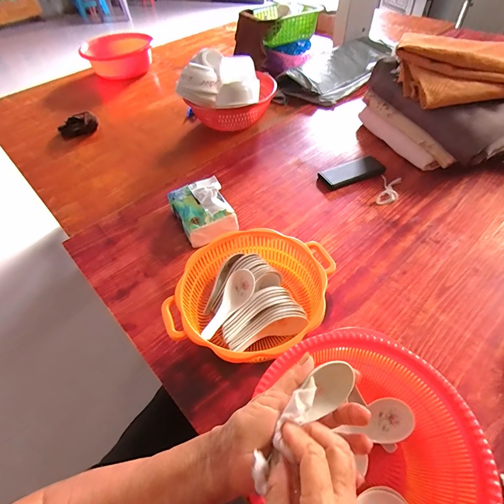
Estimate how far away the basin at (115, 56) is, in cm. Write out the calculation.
Opposite edges: (78, 53), (151, 53)
Real size across the view ~ 29.7 cm
Size in the image = 151 - 78 = 73 px
Focal length ~ 310 px
Distance = focal length * real size / size in the image = 310 * 29.7 / 73 = 126.1 cm
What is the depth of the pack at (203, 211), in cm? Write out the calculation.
Opposite edges: (190, 183), (215, 238)
Real size across the view ~ 12.5 cm
Size in the image = sqrt((215 - 190)**2 + (238 - 183)**2) = 60 px
Distance = focal length * real size / size in the image = 310 * 12.5 / 60 = 64.6 cm
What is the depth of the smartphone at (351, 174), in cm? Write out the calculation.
Opposite edges: (322, 181), (381, 163)
Real size across the view ~ 14.6 cm
Size in the image = sqrt((381 - 322)**2 + (181 - 163)**2) = 62 px
Distance = focal length * real size / size in the image = 310 * 14.6 / 62 = 73.0 cm
